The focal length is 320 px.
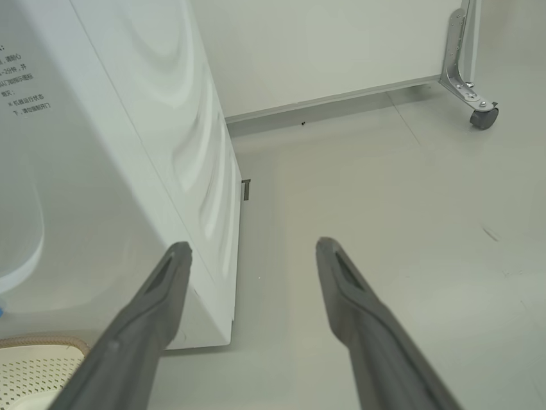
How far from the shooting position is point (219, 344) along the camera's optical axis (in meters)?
0.48

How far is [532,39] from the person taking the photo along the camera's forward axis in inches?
43.06

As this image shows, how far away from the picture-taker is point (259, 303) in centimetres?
56.2

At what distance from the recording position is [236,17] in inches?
28.67

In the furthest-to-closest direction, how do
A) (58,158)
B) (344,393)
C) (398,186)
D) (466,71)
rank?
(466,71) > (398,186) > (344,393) > (58,158)

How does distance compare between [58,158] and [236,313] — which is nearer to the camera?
[58,158]

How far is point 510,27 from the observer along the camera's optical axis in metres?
1.19

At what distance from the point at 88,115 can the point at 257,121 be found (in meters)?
0.86

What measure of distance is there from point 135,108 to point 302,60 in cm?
62.9

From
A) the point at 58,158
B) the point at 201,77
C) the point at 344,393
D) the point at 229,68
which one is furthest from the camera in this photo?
the point at 229,68

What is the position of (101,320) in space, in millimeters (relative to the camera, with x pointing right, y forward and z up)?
(-237, 419, -160)

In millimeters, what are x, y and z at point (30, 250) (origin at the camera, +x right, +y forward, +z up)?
(-277, 341, -52)

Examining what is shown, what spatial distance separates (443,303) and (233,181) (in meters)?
0.46

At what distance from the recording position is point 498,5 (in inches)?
54.72

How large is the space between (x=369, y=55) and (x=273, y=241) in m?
0.55

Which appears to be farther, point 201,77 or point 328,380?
point 201,77

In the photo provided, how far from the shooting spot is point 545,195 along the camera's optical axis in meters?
0.63

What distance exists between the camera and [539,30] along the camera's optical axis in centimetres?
113.6

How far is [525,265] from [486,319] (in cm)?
13.3

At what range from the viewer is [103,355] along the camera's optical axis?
0.06 m

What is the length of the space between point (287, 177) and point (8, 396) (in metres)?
0.69

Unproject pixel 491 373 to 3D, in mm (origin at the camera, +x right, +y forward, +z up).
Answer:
(293, 429, -226)

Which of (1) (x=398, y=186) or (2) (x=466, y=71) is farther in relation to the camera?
(2) (x=466, y=71)
